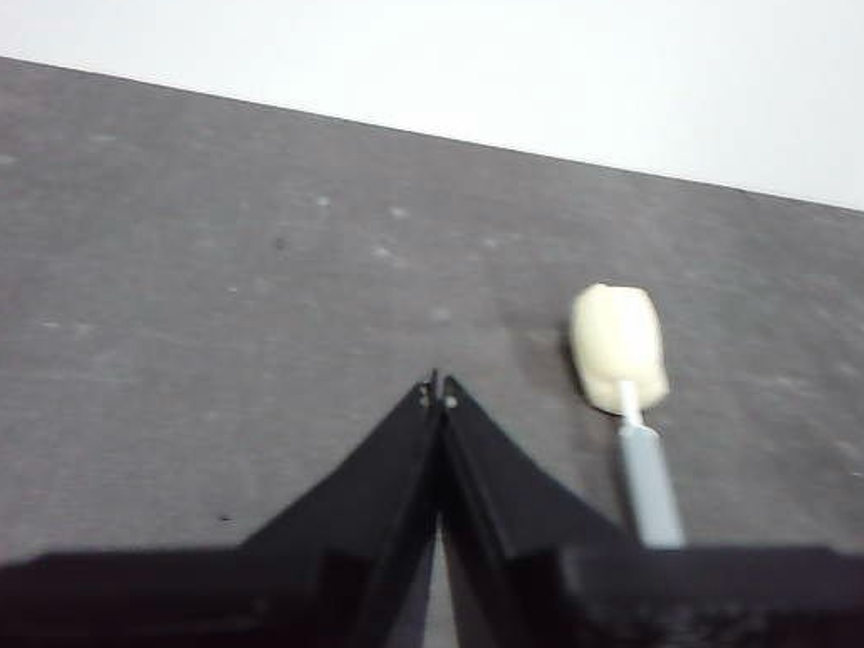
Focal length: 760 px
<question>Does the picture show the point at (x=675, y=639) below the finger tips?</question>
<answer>Yes.</answer>
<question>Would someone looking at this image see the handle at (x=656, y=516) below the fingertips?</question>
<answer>Yes.</answer>
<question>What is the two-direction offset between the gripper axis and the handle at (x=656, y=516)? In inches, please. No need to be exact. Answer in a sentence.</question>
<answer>To line the gripper up with the handle at (x=656, y=516) in its own frame, it should move 4 in to the right and 7 in down.</answer>
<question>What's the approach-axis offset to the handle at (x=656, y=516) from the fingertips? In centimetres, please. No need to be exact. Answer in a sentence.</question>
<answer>The handle at (x=656, y=516) lies ahead of the gripper tips, along the gripper axis, by 20 cm.</answer>
